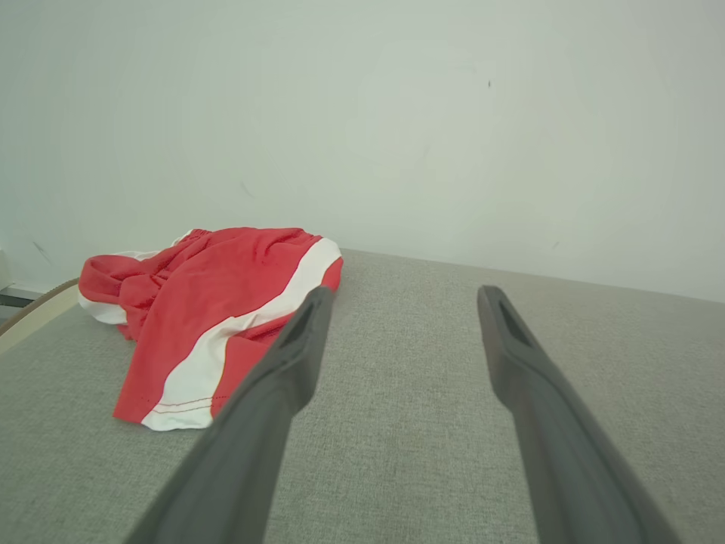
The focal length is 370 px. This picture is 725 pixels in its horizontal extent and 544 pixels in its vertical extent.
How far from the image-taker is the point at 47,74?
0.68 meters

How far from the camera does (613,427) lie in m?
0.24

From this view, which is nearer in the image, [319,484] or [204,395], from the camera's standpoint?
[319,484]

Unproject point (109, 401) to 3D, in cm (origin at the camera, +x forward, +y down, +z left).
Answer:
(25.9, 8.9, 17.3)

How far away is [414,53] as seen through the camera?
574 millimetres

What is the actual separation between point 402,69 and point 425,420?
1.792ft

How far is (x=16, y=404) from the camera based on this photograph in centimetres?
25.7

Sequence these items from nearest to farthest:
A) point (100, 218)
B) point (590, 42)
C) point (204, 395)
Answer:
point (204, 395) < point (590, 42) < point (100, 218)

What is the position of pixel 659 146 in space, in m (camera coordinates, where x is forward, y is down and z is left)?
(0.558, -0.214, -0.498)

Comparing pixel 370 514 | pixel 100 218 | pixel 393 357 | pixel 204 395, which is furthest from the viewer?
pixel 100 218

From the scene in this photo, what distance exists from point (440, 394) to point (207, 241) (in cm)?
29.8

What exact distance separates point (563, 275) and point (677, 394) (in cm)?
42.7

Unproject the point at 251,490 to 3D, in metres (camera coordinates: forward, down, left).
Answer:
(0.063, 0.038, 0.019)

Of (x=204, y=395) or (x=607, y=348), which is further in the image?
(x=607, y=348)

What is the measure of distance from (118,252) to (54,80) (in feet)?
1.07

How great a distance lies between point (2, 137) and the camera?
2.426 ft

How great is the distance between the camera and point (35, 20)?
25.46 inches

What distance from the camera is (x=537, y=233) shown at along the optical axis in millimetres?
649

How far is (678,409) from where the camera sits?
0.26 meters

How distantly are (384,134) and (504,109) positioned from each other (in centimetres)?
20.1

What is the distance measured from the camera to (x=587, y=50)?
52.9 cm

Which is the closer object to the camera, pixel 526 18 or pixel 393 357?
pixel 393 357

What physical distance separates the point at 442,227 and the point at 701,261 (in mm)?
503
